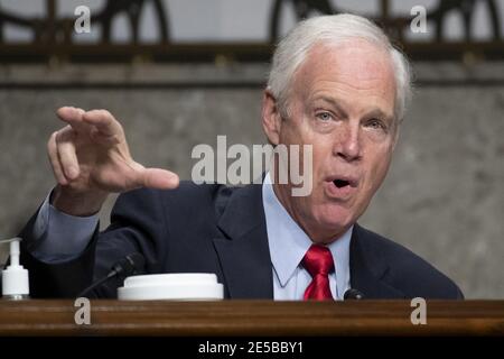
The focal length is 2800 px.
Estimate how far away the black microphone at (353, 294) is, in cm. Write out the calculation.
Opposite edges: (343, 295), (363, 295)
Actual size across the line of sight ~ 3.2 cm
Size in the image = 363 - 343 = 20 px
Depth = focal length * actual size / size in the image = 2800 * 3.2 / 20 = 448.0 cm
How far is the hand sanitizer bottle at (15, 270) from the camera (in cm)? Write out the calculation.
Opposite edges: (15, 238), (15, 299)
Actual size across the line of sight ~ 9.6 cm
Size in the image = 299 - 238 = 61 px
Depth = focal length * actual size / size in the image = 2800 * 9.6 / 61 = 440.7 cm
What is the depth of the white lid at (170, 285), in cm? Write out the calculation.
Opposite edges: (118, 288), (223, 287)
Actual size across the line of sight ~ 15.9 cm
Size in the image = sqrt((223 - 118)**2 + (288 - 287)**2) = 105 px
Depth = focal length * actual size / size in the image = 2800 * 15.9 / 105 = 424.0 cm
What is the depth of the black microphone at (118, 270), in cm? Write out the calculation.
Opposite edges: (77, 295), (144, 264)
Actual size across the line of sight ~ 12.0 cm
Size in the image = sqrt((144 - 77)**2 + (295 - 264)**2) = 74 px
Depth = focal length * actual size / size in the image = 2800 * 12.0 / 74 = 454.1 cm
